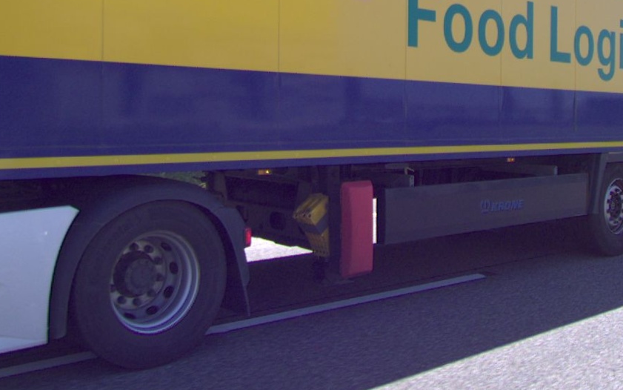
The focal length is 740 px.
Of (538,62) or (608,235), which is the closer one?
(538,62)

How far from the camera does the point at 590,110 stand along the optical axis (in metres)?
7.22

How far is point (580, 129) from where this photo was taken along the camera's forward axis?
7.08 m

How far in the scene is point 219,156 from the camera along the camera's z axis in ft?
14.8

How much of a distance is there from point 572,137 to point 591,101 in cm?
45

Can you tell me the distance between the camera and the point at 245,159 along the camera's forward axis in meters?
4.70

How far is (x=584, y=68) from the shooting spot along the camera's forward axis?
7.08 meters

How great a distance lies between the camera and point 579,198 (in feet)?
23.5

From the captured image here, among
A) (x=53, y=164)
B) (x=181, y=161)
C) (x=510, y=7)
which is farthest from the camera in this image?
(x=510, y=7)

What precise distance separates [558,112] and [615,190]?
4.39 feet

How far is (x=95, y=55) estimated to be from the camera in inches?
163

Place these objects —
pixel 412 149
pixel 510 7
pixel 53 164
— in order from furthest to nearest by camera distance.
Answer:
pixel 510 7 > pixel 412 149 > pixel 53 164

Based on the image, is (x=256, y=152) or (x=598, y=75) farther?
(x=598, y=75)

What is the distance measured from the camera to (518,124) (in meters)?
6.45

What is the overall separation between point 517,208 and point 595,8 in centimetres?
224

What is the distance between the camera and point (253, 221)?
24.2ft

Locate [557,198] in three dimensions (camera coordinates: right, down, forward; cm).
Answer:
(236, 3, 700)

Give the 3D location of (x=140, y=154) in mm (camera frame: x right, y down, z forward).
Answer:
(-960, -224, 4199)

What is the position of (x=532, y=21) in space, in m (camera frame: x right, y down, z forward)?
(2.03, -1.51, 6.51)

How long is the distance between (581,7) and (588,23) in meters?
0.18

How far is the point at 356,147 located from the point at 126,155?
1.74 metres

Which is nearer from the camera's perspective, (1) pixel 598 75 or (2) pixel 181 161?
(2) pixel 181 161

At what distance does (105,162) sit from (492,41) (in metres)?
3.59
